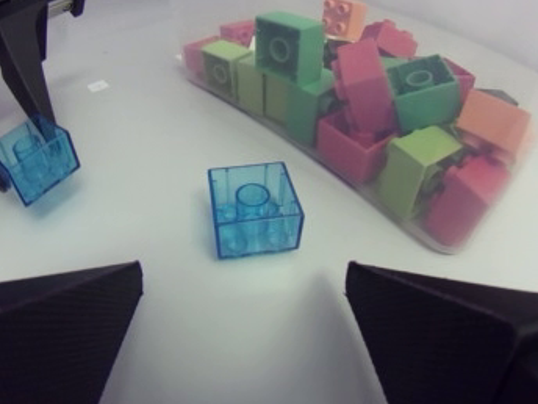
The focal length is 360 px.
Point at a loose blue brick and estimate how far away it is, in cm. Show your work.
Position in the image: (255, 210)
Edge pixels: (251, 165), (262, 253)
Apparent size = √((262 - 251)² + (253 - 165)²) = 89 px
True size ≈ 3.5 cm
Depth = focal length · true size / apparent size = 360 · 3.5 / 89 = 14.2 cm
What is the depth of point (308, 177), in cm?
17.5
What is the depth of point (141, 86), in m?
0.26
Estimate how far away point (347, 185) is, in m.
0.17
